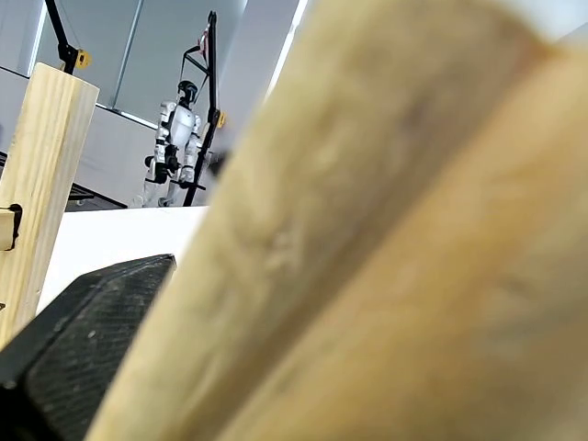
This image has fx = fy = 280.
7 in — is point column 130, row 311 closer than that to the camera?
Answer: yes
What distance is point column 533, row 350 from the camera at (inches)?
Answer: 2.7 in
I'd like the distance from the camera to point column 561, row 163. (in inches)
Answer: 2.9 in
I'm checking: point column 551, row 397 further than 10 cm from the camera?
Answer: no
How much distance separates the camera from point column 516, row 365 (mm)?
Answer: 67 mm
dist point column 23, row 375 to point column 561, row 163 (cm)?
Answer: 12.4 cm
